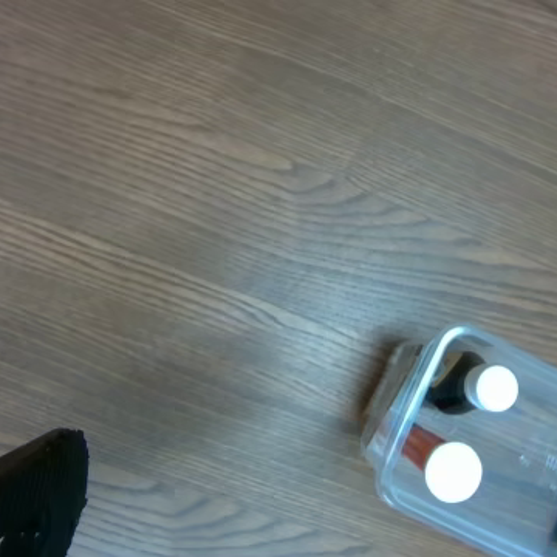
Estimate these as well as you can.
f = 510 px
### whats the distance gripper tips -> the container at pixel (511, 519)
In meters, please. Tell me briefly.
roughly 0.426 m

